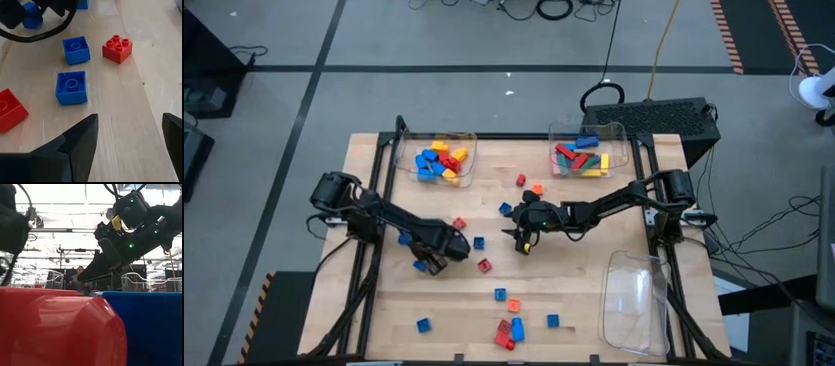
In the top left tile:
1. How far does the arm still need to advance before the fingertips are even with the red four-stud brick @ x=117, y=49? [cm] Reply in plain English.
Depth-wise, along the approach, the red four-stud brick @ x=117, y=49 lies in front of the fingers by 13.3 cm.
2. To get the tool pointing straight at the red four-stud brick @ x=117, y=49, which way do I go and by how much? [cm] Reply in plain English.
To face the red four-stud brick @ x=117, y=49 head-on, the hand should translate 0.8 cm left and 3.1 cm up.
